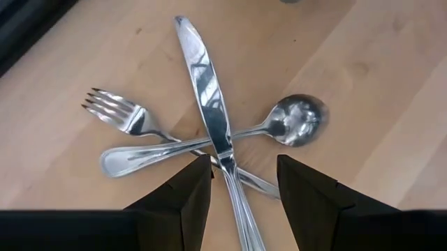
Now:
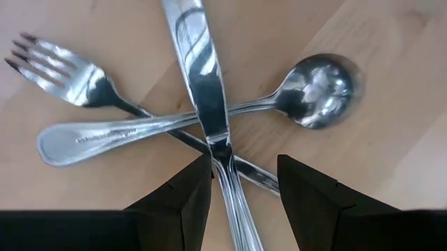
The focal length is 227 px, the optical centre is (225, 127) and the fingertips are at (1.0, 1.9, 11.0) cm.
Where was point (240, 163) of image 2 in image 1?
[242, 172]
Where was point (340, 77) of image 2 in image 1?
[310, 110]
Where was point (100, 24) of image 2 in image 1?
[143, 78]
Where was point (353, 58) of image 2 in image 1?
[318, 96]
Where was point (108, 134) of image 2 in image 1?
[149, 154]
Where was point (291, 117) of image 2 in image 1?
[277, 139]
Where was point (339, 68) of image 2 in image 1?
[309, 103]
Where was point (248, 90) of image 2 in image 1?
[244, 121]
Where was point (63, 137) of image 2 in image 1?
[118, 156]
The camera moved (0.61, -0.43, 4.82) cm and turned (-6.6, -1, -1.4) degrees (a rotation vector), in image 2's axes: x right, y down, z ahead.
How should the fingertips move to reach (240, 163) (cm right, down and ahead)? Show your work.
Same point in image 1: (242, 172)
Lens distortion: small
With the camera's turn undone = (242, 172) rotated by (6.6, 1, 1.4) degrees = (245, 146)
Disparity in y = 146 − 163 = -17 px
Pixels from centre = 146 − 127 = 19 px
Depth = (focal length × move down − pixels from centre × move ahead) ÷ disparity = (227 × (-0.43) − 19 × 4.82) ÷ (-17) = (-97.61 − 91.58) ÷ (-17) = -189.19 ÷ (-17) = 11.1 cm
Right of the camera = (x − centre x) × depth ÷ focal length = (240 − 225) × 11.1 ÷ 227 = 0.7 cm
Down from the camera = (y − centre y) × depth ÷ focal length = (163 − 127) × 11.1 ÷ 227 = 1.8 cm
Offset = (right, down, depth) − fingertips = (0.7, 1.8, 11.1) − (1.0, 1.9, 11.0) = (-0.3, -0.1, 0.1) cm
Between the fingers? yes
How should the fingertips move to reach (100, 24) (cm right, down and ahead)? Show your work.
Same point in image 1: (143, 78)
Lens distortion: small
With the camera's turn undone = (143, 78) rotated by (6.6, 1, 1.4) degrees = (146, 48)
Disparity in x = 146 − 100 = 46 px
Pixels from centre = 146 − 225 = -79 px
Depth = (focal length × move right − pixels from centre × move ahead) ÷ disparity = (227 × 0.61 − (-79) × 4.82) ÷ 46 = (138.47 − (-380.78)) ÷ 46 = 519.25 ÷ 46 = 11.3 cm
Right of the camera = (x − centre x) × depth ÷ focal length = (100 − 225) × 11.3 ÷ 227 = -6.2 cm
Down from the camera = (y − centre y) × depth ÷ focal length = (24 − 127) × 11.3 ÷ 227 = -5.1 cm
Offset = (right, down, depth) − fingertips = (-6.2, -5.1, 11.3) − (1.0, 1.9, 11.0) = (-7.2, -7.0, 0.3) cm
Between the fingers? no
